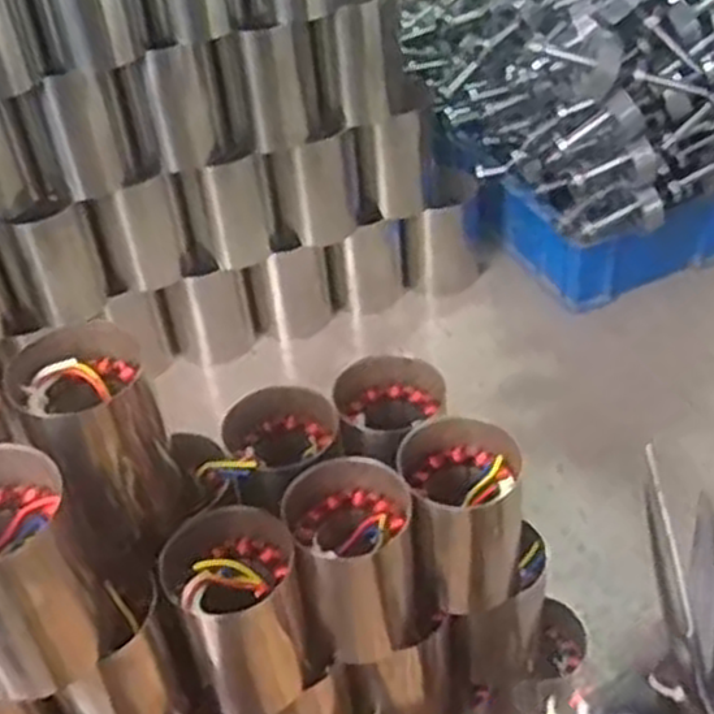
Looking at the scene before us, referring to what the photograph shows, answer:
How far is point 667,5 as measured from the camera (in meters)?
1.107

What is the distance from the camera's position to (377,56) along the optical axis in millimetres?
1269

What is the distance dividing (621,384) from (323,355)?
0.463 metres

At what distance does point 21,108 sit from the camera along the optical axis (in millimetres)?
1136

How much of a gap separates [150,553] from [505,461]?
0.277 m

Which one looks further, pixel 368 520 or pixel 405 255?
pixel 405 255

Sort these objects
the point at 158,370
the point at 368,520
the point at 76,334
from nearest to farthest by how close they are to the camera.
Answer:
the point at 76,334 < the point at 368,520 < the point at 158,370

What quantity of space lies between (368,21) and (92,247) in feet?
1.515

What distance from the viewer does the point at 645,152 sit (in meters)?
1.194

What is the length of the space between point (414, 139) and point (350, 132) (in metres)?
0.107

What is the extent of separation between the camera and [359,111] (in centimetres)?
131.1

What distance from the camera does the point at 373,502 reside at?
0.755 metres

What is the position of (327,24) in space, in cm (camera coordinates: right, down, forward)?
(-3.8, -41.9, 121.6)

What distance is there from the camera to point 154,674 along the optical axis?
70.7 cm

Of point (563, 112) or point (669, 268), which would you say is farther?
point (669, 268)

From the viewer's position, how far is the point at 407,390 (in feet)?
2.757

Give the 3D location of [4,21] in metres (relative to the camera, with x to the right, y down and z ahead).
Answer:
(-0.387, -0.369, 1.058)

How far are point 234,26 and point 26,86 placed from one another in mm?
256

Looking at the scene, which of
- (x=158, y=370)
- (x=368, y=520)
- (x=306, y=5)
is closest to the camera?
(x=368, y=520)

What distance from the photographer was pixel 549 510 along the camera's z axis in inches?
46.23

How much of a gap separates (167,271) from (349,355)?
324mm

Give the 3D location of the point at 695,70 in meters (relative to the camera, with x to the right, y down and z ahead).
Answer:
(0.399, -0.338, 1.146)
